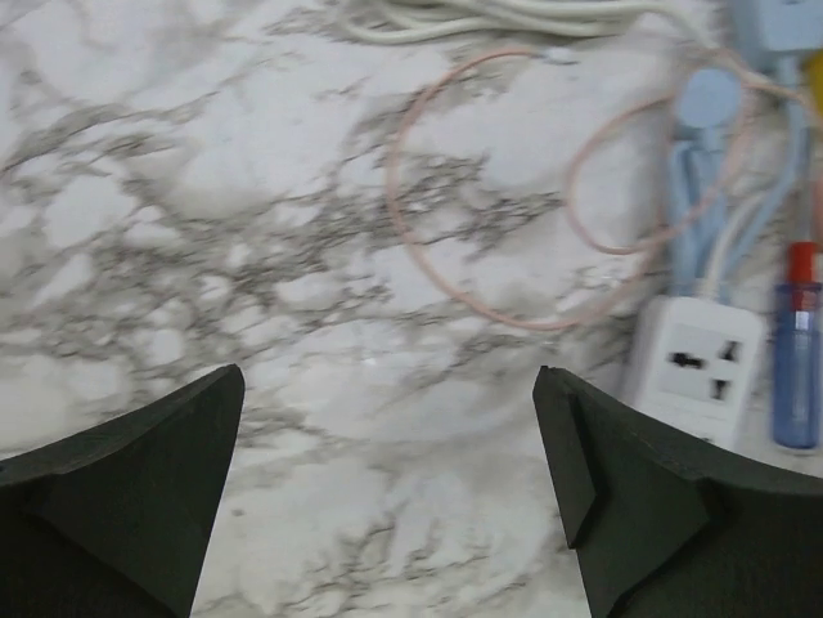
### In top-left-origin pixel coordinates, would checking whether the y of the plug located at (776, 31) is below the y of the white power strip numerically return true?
Yes

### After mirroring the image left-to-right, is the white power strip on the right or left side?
Left

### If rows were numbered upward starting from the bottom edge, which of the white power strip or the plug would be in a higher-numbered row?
The plug

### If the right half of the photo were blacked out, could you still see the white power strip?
No

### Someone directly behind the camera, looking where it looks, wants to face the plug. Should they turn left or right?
Right

